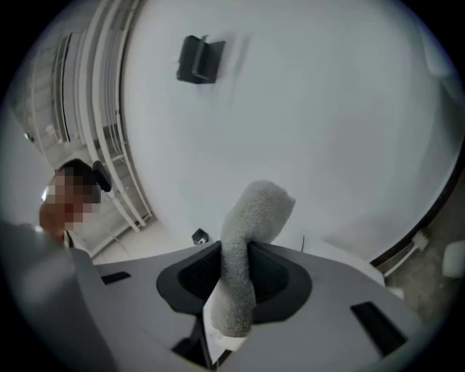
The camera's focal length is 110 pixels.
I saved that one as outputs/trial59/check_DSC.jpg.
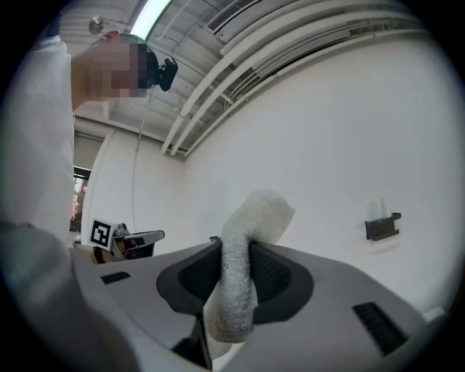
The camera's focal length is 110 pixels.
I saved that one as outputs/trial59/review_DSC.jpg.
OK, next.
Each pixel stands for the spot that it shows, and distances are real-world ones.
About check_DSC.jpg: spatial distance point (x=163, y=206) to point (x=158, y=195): 19.3 cm.
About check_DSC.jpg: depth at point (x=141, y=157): 105.4 cm.
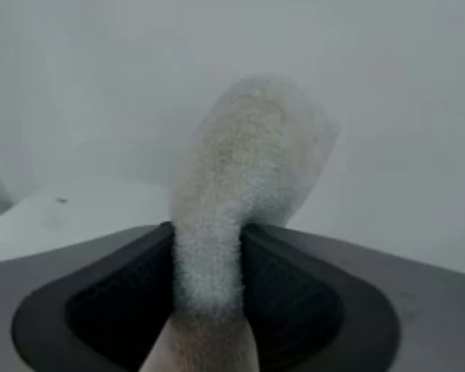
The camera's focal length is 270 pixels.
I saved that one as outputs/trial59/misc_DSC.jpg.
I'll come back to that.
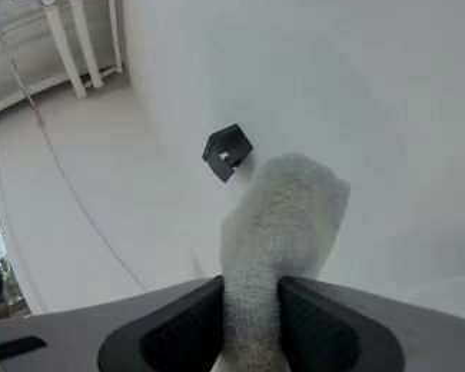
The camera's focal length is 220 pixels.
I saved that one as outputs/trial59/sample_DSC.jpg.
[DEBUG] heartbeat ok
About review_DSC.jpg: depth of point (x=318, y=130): 62.5 cm.
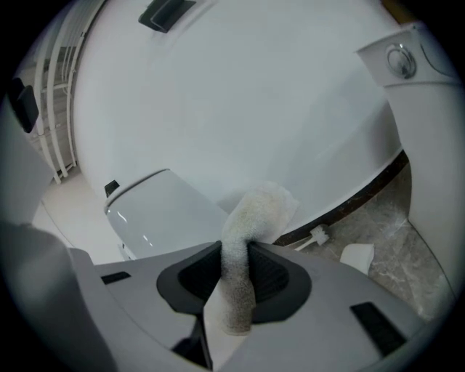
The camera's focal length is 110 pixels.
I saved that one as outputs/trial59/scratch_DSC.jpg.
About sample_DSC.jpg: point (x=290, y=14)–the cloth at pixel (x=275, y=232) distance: 46.3 cm.
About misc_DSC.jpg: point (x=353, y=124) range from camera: 36.6 cm.
